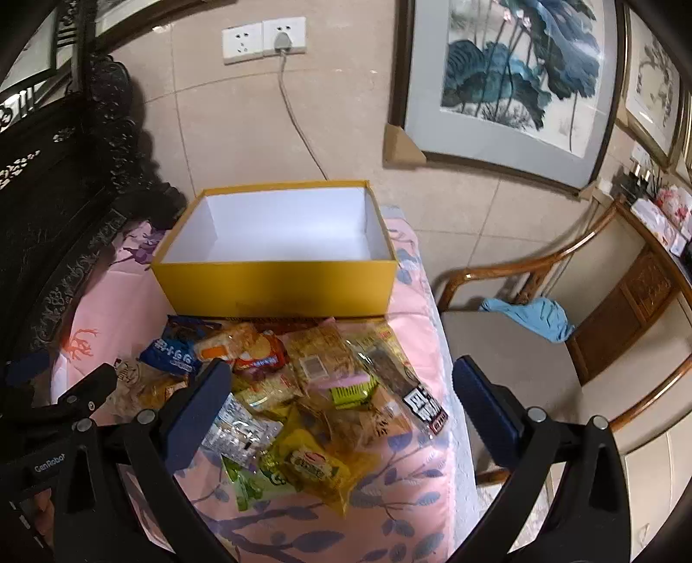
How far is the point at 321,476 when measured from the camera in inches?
7.70

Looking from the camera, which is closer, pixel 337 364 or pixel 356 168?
pixel 337 364

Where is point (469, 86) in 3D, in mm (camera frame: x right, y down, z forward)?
(262, -407, 393)

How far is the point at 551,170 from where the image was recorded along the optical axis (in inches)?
19.96

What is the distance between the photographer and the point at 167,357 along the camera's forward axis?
290 millimetres

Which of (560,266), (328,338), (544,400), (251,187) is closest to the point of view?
(328,338)

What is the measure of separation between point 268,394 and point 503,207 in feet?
2.406

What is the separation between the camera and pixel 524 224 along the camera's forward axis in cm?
67.7

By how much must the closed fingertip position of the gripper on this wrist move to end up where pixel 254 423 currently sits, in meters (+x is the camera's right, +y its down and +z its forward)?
(-0.090, 0.104, 0.103)

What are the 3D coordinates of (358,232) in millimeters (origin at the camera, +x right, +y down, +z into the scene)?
(32, -104, 537)

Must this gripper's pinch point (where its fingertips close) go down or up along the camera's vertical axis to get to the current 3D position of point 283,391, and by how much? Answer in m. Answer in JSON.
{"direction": "down", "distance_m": 0.080}

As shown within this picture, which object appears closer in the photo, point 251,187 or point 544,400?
point 251,187

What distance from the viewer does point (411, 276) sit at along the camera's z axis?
455 mm

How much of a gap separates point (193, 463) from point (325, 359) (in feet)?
0.705

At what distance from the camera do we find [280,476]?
0.709ft

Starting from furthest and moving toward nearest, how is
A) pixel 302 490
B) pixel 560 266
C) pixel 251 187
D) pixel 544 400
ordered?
pixel 560 266 → pixel 544 400 → pixel 251 187 → pixel 302 490

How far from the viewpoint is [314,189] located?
0.464 m

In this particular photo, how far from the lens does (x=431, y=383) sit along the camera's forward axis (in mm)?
321

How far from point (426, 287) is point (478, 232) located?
1.311 ft

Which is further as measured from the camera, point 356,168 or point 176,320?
point 356,168

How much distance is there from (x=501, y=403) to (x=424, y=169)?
1.986ft

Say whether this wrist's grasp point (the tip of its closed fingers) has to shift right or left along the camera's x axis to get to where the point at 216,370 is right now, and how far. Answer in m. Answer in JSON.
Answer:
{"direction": "left", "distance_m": 0.050}

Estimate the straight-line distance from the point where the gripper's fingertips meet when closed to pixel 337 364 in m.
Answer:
0.170

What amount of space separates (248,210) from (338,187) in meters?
0.181

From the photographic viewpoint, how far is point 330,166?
22.25 inches

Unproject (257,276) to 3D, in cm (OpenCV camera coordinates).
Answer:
(-10.2, -0.8, 30.9)

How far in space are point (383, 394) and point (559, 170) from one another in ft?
2.410
